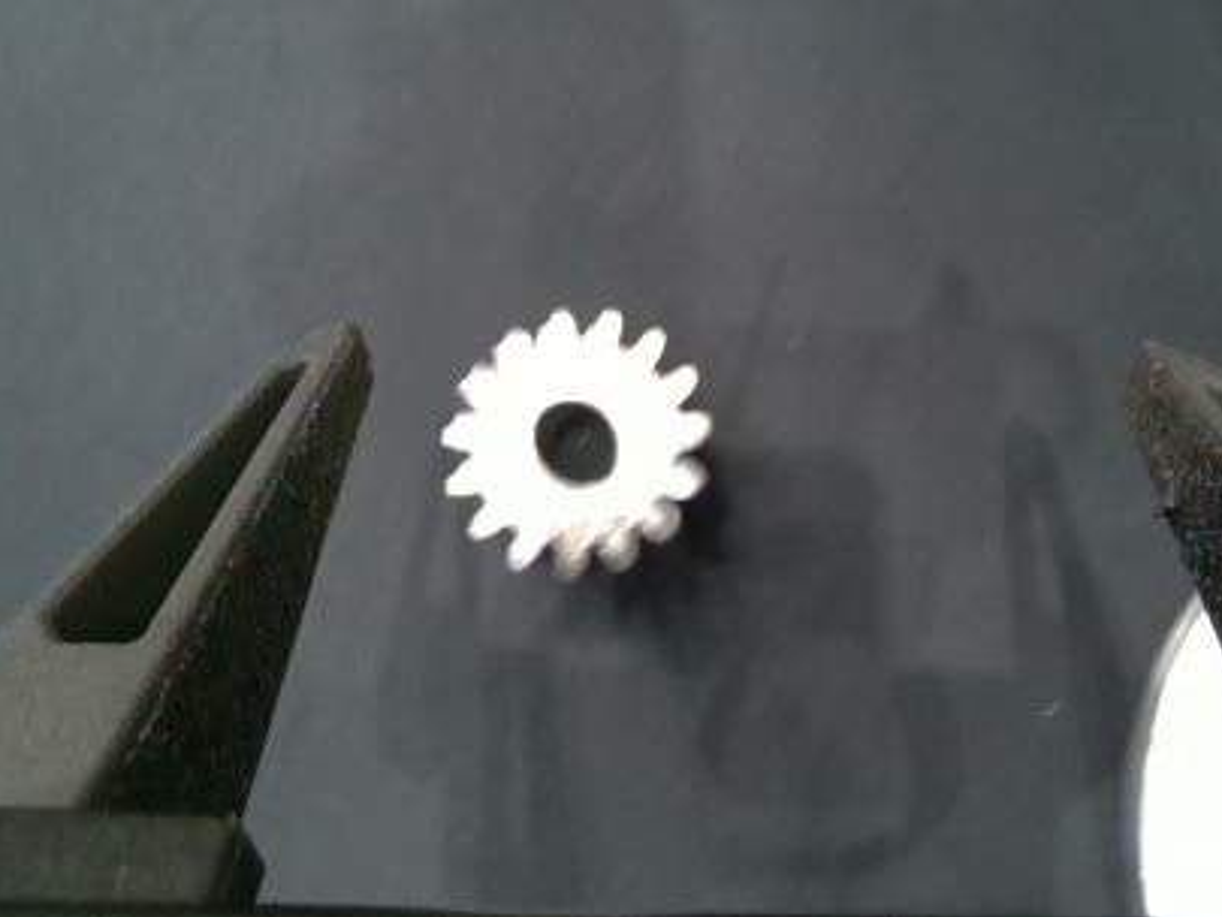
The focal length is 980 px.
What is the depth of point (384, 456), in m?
0.185
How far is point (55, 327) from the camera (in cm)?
18.9
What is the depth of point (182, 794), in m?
0.076
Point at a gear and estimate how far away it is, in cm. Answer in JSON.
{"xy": [568, 378], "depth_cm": 16.3}
